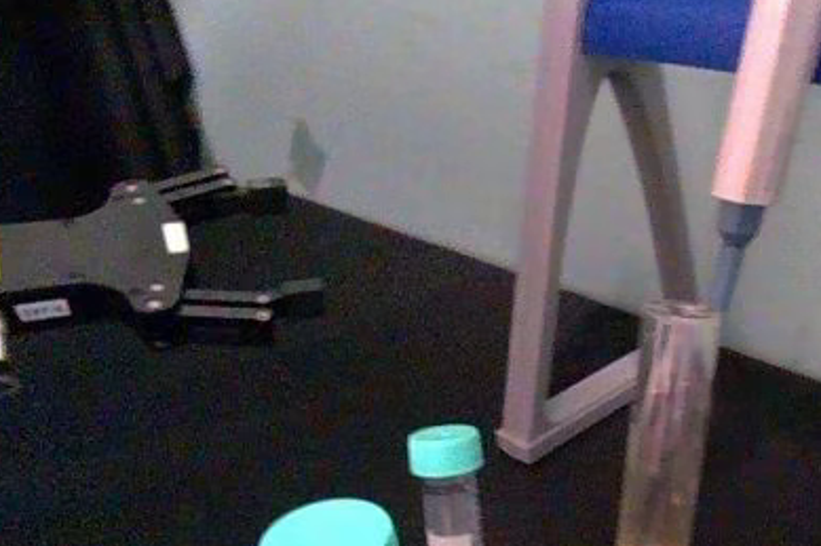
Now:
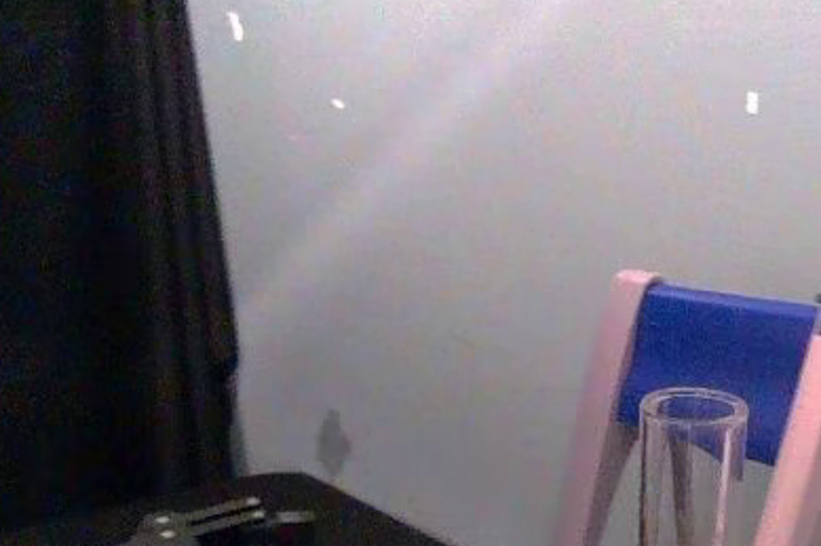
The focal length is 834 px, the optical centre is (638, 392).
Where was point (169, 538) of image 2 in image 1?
[142, 203]
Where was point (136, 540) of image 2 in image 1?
[109, 206]
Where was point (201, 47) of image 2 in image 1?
out of view
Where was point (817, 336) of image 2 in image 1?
out of view
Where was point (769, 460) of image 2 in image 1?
[731, 65]
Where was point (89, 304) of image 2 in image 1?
[15, 18]
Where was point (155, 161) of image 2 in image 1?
out of view
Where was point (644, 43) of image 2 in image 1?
out of view
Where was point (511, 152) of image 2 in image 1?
out of view
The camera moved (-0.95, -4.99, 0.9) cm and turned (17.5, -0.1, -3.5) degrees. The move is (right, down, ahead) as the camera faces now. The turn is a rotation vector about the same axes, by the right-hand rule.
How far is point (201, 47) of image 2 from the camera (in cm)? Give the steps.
Same point in image 1: out of view, so can't triangulate
Estimated depth ≈ 88.1 cm
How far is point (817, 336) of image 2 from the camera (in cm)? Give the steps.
Same point in image 1: out of view, so can't triangulate
Estimated depth ≈ 30.0 cm
